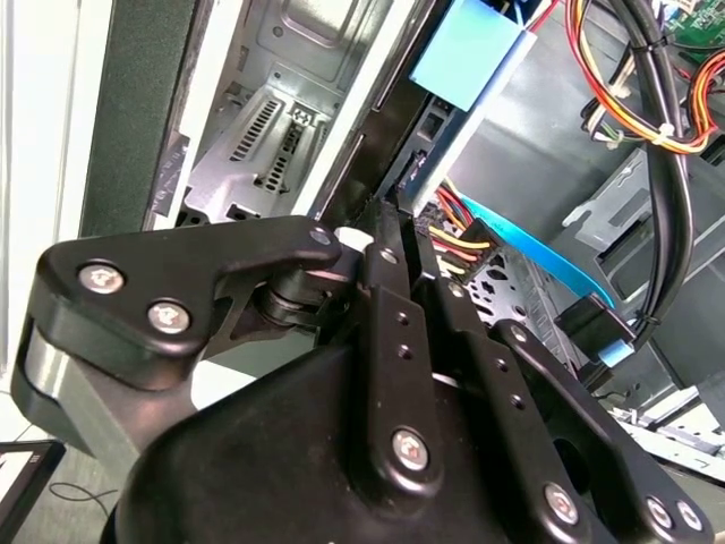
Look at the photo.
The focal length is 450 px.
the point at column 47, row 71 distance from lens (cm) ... 29
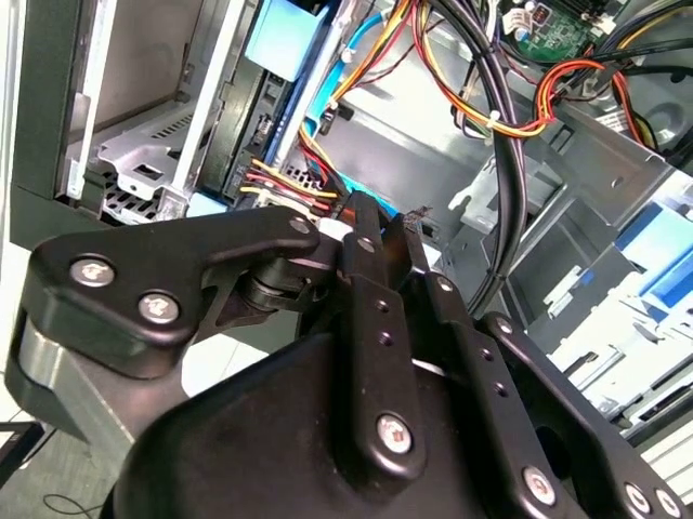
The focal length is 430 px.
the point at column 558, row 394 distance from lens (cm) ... 10
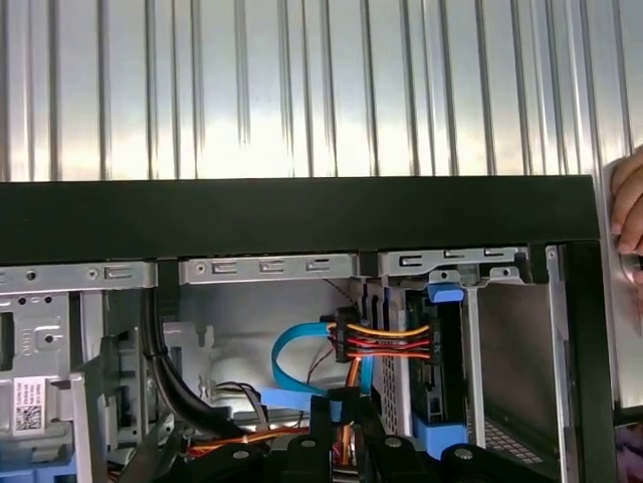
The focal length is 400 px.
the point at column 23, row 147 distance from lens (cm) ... 34
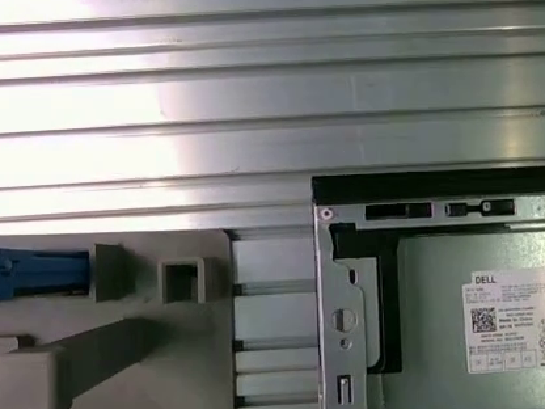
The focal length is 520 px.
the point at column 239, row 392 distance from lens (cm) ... 37
